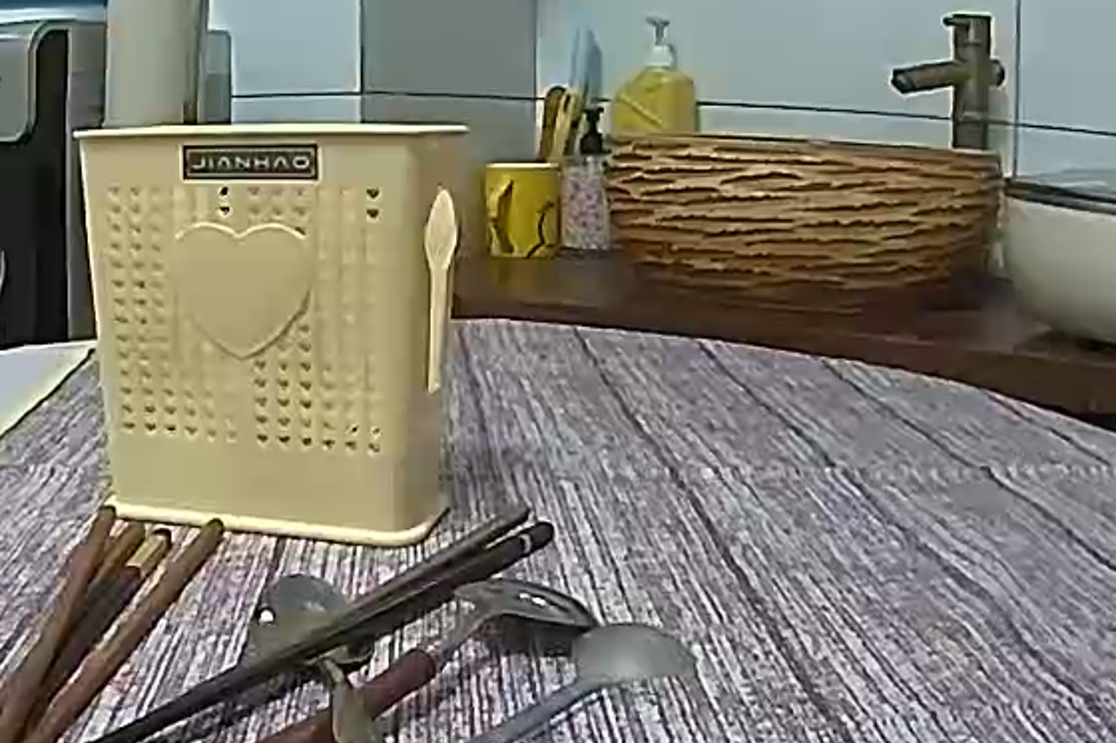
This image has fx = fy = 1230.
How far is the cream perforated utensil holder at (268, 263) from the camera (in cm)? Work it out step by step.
Physical size: about 13.5 cm
Edge pixels: (98, 334), (445, 334)
Size in pixels = 445 - 98 = 347 px
Depth = focal length * physical size / size in pixels = 1230 * 13.5 / 347 = 47.9 cm
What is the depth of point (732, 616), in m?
0.39
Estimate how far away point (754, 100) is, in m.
1.35
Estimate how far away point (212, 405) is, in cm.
46.3
